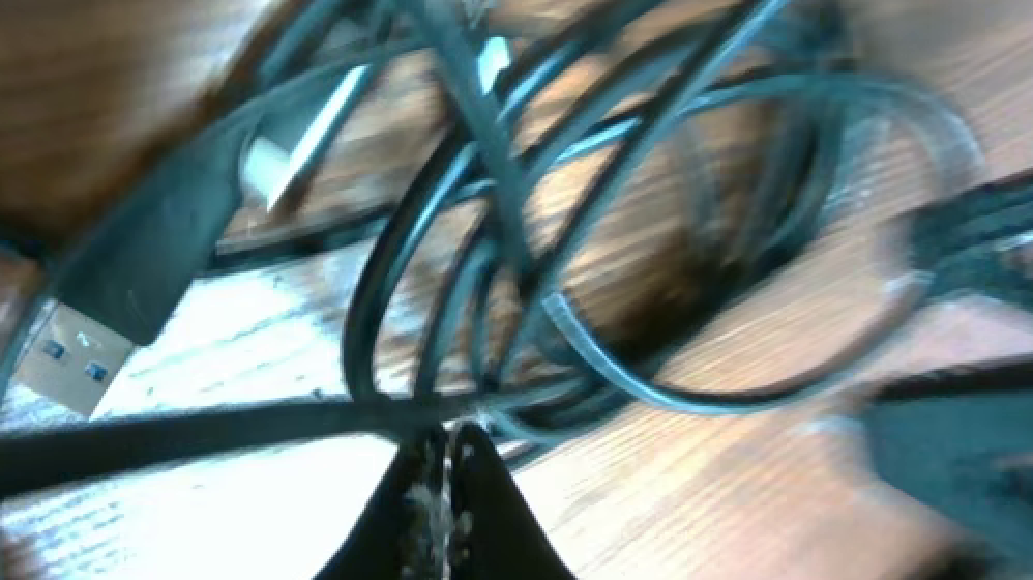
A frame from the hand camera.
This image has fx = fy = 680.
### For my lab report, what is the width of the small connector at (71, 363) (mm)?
13

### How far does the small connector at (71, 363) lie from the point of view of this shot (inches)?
4.1

